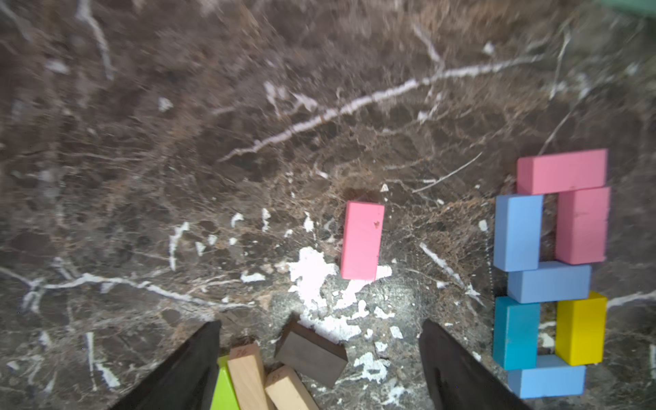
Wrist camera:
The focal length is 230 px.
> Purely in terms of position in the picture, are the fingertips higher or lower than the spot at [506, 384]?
higher
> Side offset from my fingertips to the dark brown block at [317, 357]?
0.3 centimeters left
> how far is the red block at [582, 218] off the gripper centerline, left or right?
21.8 centimeters right
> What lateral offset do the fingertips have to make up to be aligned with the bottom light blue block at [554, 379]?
21.6 centimeters right
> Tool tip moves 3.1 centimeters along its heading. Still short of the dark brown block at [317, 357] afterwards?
yes
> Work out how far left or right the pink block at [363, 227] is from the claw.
3.4 centimeters right
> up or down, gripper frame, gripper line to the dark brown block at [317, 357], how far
11.5 centimeters down
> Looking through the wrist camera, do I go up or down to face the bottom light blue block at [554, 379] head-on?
down
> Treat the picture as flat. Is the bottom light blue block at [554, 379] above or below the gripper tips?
below
